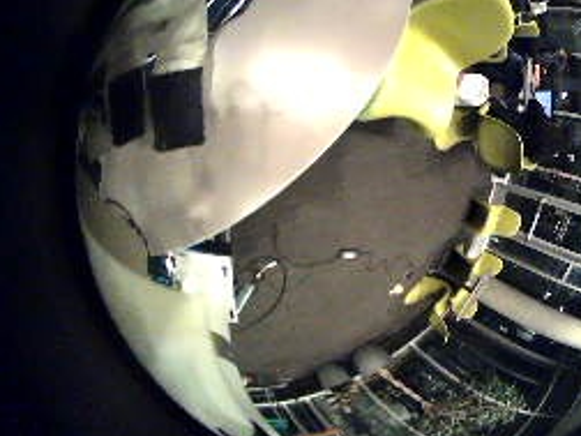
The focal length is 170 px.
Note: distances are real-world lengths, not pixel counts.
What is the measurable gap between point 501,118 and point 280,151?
1.496 m

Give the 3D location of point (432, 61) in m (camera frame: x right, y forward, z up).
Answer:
(0.527, 0.361, 0.677)

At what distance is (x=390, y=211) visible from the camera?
1.251 meters

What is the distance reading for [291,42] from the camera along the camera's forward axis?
157mm

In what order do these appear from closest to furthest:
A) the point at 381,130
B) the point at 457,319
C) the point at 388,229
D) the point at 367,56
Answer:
the point at 367,56
the point at 381,130
the point at 388,229
the point at 457,319

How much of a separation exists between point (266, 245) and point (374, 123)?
1.044 metres

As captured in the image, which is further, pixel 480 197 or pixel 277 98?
pixel 480 197

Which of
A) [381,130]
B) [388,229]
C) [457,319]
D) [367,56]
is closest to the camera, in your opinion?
[367,56]

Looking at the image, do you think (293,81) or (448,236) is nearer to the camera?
(293,81)

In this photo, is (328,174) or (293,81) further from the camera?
(328,174)

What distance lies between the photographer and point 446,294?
159.2 centimetres

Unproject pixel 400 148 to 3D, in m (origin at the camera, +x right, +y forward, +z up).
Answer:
(0.757, 1.008, 0.489)

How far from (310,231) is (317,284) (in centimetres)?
51.2

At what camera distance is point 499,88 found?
52.9cm

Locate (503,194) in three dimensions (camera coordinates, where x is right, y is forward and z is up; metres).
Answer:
(3.489, 1.407, 0.105)

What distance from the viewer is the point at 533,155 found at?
0.905ft

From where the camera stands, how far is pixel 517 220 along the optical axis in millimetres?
960

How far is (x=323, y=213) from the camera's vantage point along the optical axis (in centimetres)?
115.3

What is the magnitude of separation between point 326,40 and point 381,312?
8.327 feet

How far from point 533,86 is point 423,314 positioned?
392.1cm

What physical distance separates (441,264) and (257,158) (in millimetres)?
2893

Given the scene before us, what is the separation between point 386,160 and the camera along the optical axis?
1036 millimetres

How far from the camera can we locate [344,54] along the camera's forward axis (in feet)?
0.541
